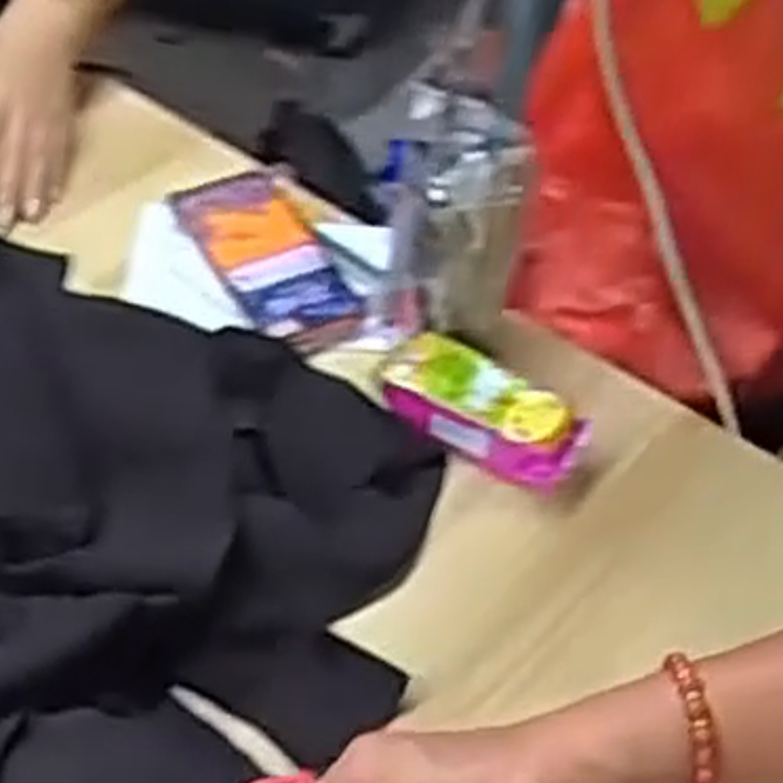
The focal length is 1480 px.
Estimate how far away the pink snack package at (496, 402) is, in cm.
92.3
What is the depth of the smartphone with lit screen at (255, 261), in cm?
102.3
